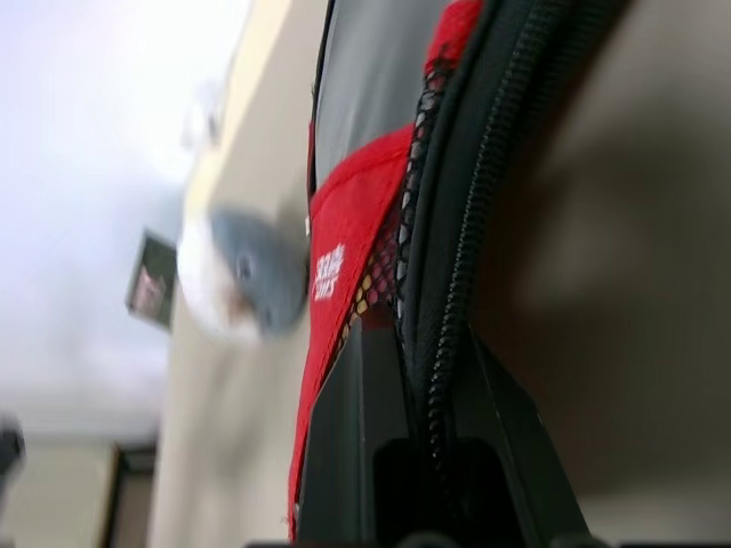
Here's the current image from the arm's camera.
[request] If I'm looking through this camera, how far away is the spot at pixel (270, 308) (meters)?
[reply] 0.253 meters
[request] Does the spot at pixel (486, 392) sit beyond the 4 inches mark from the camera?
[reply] No
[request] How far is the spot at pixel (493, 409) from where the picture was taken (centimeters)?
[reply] 6.4 centimeters
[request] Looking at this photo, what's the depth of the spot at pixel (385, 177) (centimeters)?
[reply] 10.9 centimeters
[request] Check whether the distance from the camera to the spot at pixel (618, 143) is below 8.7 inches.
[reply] Yes
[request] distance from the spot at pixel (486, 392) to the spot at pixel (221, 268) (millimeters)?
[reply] 196 millimeters
